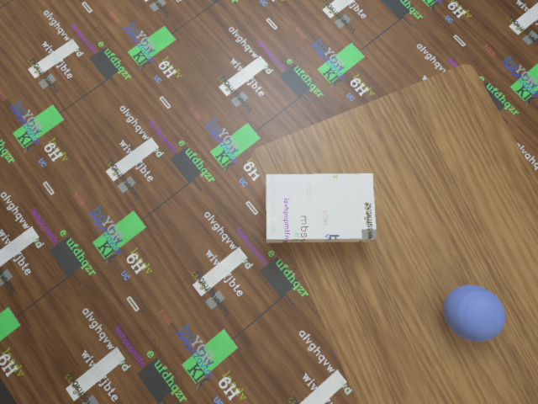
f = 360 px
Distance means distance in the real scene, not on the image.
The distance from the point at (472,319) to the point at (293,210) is 24.1cm.
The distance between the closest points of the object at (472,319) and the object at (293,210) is 11.7cm.
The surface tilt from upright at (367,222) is 90 deg.
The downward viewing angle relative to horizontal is 80 deg.
